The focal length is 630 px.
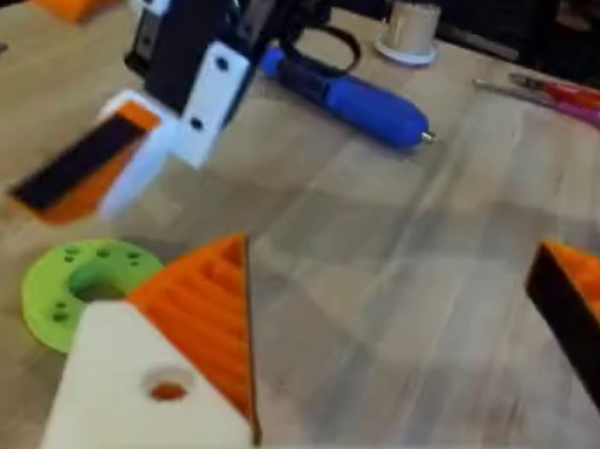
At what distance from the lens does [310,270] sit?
0.452 m

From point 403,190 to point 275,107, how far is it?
0.171 metres

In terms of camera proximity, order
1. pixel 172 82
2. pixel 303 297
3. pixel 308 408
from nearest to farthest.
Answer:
pixel 172 82
pixel 308 408
pixel 303 297

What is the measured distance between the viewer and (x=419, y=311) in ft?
1.446

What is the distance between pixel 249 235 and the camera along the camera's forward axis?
1.534ft

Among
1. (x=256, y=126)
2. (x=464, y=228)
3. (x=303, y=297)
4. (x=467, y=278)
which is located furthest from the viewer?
(x=256, y=126)

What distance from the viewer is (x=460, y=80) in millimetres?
826

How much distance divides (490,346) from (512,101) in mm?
463

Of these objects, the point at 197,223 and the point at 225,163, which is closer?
the point at 197,223

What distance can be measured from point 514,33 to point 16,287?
5.386 ft

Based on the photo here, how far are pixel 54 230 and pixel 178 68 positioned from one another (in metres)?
0.201

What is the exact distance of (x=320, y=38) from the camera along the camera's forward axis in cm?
85.5

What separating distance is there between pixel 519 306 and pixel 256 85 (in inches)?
14.55

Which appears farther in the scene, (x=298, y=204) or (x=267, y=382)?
(x=298, y=204)

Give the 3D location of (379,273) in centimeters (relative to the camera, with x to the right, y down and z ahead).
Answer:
(5.7, 3.6, 46.5)

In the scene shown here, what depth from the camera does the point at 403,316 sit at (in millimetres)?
434

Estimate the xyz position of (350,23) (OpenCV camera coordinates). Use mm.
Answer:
(72, -296, 939)

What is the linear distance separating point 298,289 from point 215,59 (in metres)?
0.203

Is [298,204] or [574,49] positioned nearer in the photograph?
[298,204]

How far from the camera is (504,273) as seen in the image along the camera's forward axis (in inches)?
19.65

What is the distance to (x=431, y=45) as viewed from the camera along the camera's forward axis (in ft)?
2.753

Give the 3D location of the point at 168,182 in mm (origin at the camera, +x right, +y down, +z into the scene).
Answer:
(-107, -34, 502)

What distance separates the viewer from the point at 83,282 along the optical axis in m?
0.382
